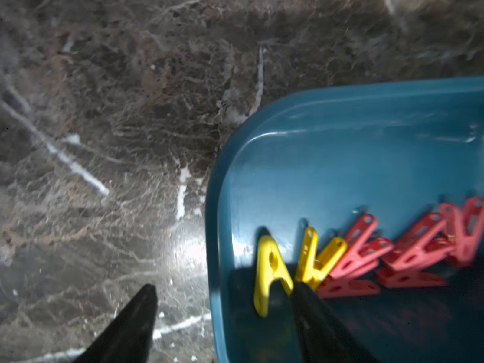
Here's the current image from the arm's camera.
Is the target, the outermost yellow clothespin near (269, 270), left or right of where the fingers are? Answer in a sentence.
To bring the tool in line with the outermost yellow clothespin near (269, 270), nudge it right.
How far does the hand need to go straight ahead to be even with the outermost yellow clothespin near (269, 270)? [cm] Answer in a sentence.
Counting only the direction the gripper points, the outermost yellow clothespin near (269, 270) is ahead of the jaw tips by 4.5 cm.
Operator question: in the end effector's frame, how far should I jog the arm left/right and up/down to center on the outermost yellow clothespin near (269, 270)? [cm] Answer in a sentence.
The in-plane displacement from the gripper axis to the outermost yellow clothespin near (269, 270) amounts to 3.6 cm to the right and 4.1 cm down.
